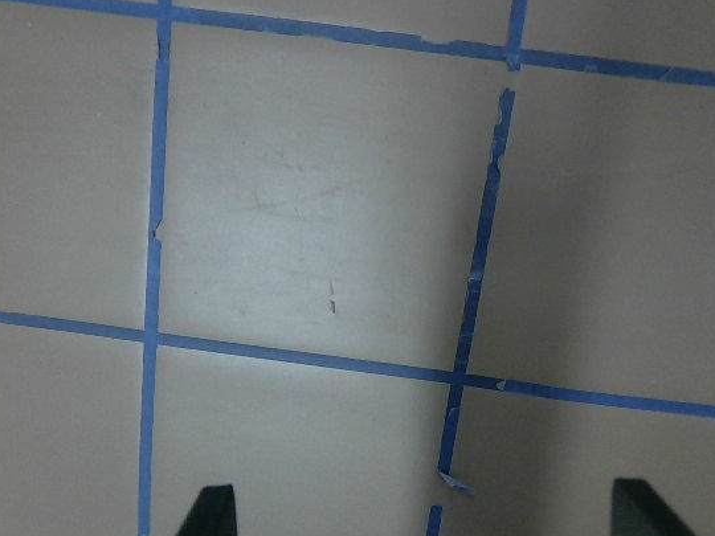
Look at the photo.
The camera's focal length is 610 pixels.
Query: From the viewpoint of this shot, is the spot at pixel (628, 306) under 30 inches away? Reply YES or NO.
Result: YES
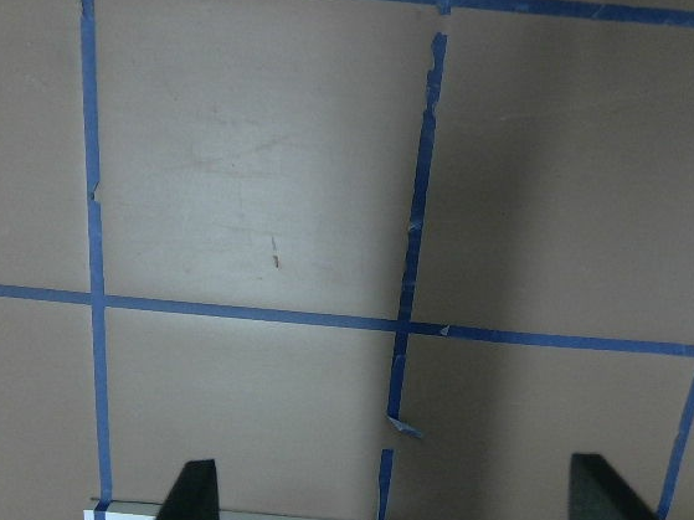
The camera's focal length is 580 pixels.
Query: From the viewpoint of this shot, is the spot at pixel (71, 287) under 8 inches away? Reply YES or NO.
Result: NO
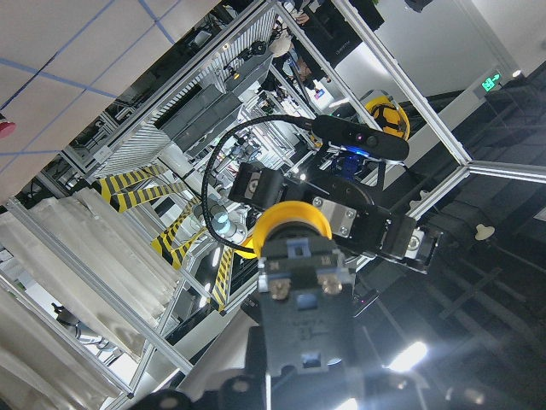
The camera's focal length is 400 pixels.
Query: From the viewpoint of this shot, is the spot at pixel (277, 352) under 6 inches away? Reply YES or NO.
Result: YES
